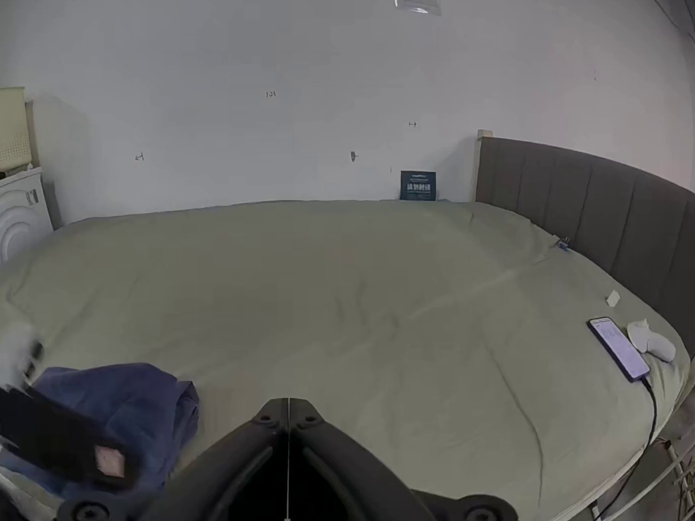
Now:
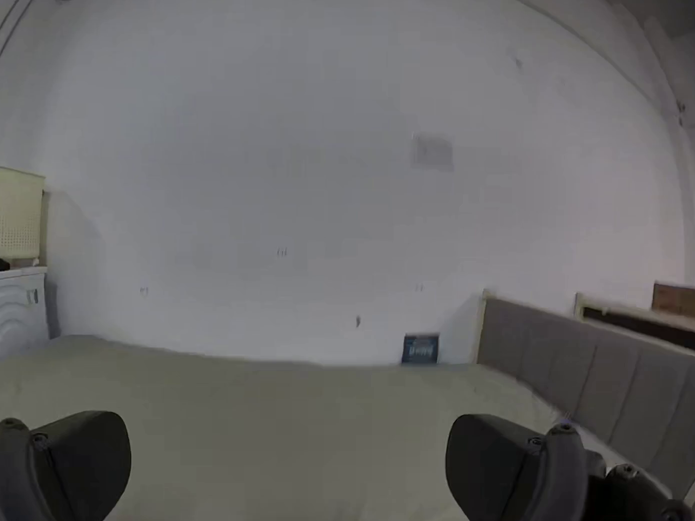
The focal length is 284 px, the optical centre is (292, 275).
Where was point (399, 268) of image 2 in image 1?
[390, 104]
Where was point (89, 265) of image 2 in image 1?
[82, 150]
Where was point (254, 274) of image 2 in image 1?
[244, 118]
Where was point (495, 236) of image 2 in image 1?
[487, 82]
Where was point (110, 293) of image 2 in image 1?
[106, 170]
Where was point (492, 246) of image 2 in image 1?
[485, 90]
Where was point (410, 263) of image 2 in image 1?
[401, 99]
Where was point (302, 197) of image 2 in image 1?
[285, 41]
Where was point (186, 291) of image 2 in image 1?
[179, 147]
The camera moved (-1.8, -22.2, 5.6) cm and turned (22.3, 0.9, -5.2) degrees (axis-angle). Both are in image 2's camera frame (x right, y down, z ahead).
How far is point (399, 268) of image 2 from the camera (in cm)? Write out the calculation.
In image 1: (390, 104)
Lens distortion: too large to triangulate
Estimated depth ≈ 119.1 cm
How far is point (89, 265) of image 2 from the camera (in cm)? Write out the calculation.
In image 1: (82, 150)
Lens distortion: too large to triangulate
Estimated depth ≈ 122.4 cm
